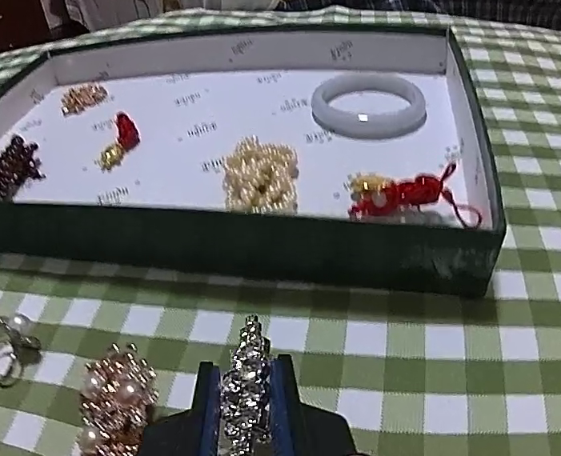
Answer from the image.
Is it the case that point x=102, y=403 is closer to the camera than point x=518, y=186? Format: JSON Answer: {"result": true}
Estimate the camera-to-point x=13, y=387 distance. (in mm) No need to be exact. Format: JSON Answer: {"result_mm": 162}
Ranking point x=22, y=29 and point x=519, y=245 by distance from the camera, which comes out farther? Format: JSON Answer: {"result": "point x=22, y=29"}
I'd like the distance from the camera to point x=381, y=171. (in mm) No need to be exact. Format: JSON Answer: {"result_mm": 239}
